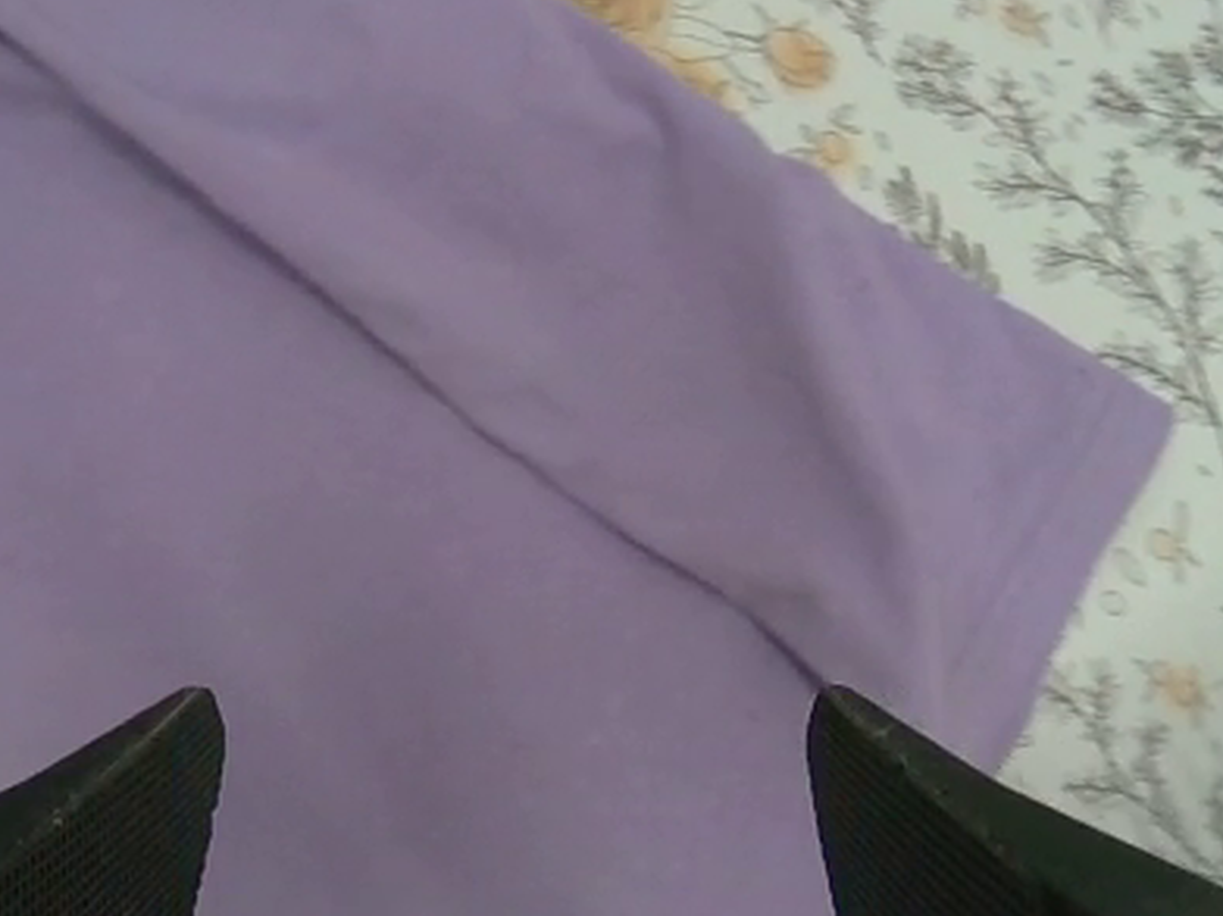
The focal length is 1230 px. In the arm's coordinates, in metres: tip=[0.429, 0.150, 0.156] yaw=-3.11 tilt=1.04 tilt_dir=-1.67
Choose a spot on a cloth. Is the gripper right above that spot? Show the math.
Cloth: pixel (101, 276)
Spot straight below the gripper: (388, 728)
Error right in the picture ≈ -0.068 m
Error up in the picture ≈ 0.102 m
Picture right, in the arm's axes = (cos(yaw), sin(yaw)) = (cos(-3.11), sin(-3.11)) = (-1.000, -0.032)
Picture up, in the arm's axes = (-sin(yaw), cos(yaw)) = (0.032, -1.000)
Move = error right × picture right + error up × picture up = -0.068 × (-1.000, -0.032) + 0.102 × (0.032, -1.000) = (0.071, -0.100) m
Goal = tip + move = (0.429, 0.150) + (0.071, -0.100) = (0.500, 0.050) m
Distance to move = √(0.071² + (-0.100)²) = 0.123 m
Lined up (within 0.02 m)? 0.123 ≥ 0.02, so no
